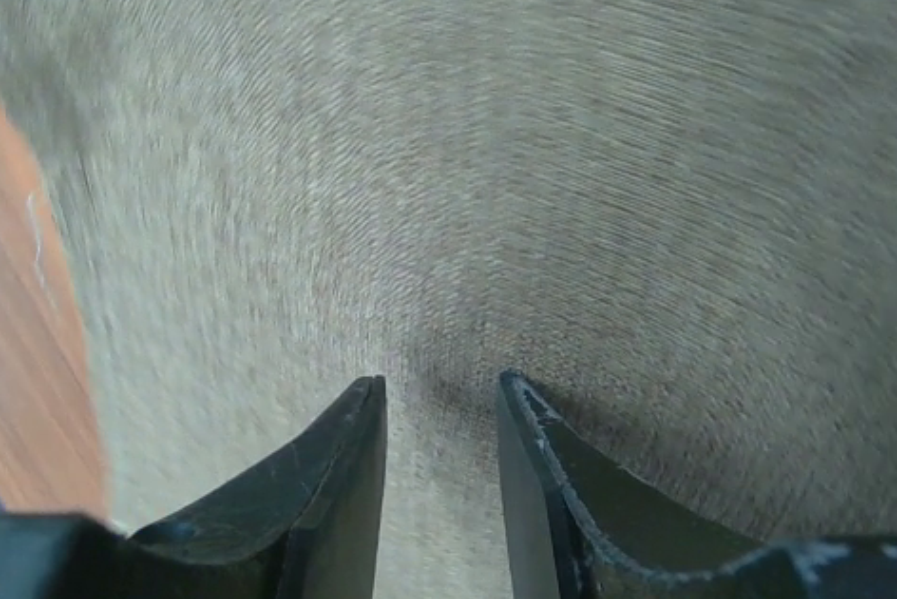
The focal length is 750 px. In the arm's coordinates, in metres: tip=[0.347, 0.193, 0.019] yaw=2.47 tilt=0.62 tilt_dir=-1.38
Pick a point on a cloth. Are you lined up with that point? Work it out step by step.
Cloth: at (441, 390)
Spot straight below the gripper: (462, 368)
Gap right in the image ≈ -0.006 m
Gap up in the image ≈ -0.007 m
Image right, in the arm's axes = (cos(yaw), sin(yaw)) = (cos(2.47), sin(2.47)) = (-0.783, 0.622)
Image up, in the arm's axes = (-sin(yaw), cos(yaw)) = (-0.622, -0.783)
Move = gap right × image right + gap up × image up = -0.006 × (-0.783, 0.622) + (-0.007) × (-0.622, -0.783) = (0.009, 0.002) m
Goal = tip + move = (0.347, 0.193) + (0.009, 0.002) = (0.356, 0.195) m
Length of the move = √(0.009² + 0.002²) = 0.009 m
Lined up (within 0.02 m)? 0.009 < 0.02, so yes
